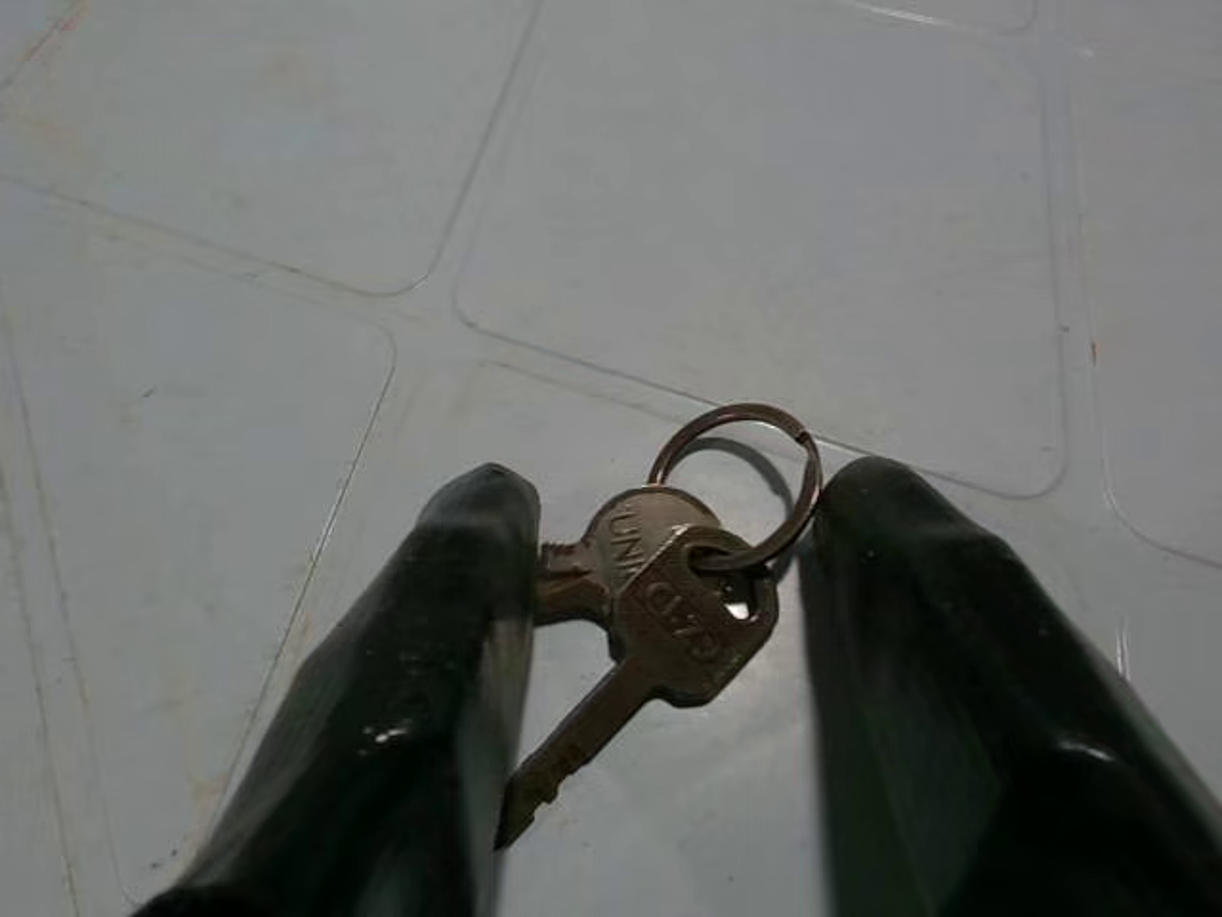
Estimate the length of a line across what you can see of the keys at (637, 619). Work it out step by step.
True size ~ 2.8 cm
Edges: (572, 542), (708, 703)
Size in the image = sqrt((708 - 572)**2 + (703 - 542)**2) = 211 px
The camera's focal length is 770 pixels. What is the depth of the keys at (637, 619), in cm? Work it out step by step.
Distance = focal length * true size / size in the image = 770 * 2.8 / 211 = 10.2 cm
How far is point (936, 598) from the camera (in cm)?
7.1
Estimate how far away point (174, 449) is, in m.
0.119
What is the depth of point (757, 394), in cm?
12.4
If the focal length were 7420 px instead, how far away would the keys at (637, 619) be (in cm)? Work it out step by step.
Distance = focal length * true size / size in the image = 7420 * 2.8 / 211 = 98.5 cm
